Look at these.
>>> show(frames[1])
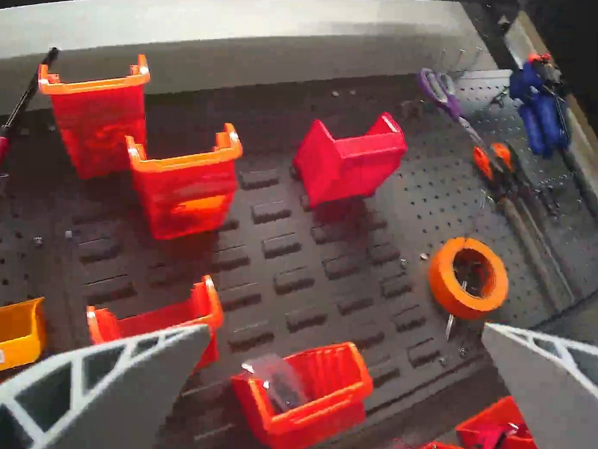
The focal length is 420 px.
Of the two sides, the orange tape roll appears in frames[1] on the right.
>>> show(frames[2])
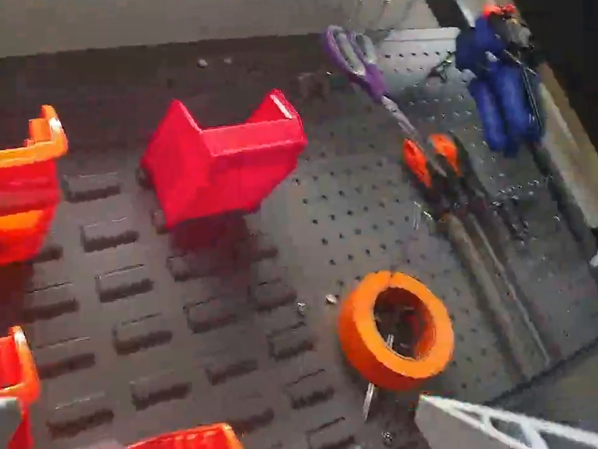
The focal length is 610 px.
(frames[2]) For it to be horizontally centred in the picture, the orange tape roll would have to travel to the left.
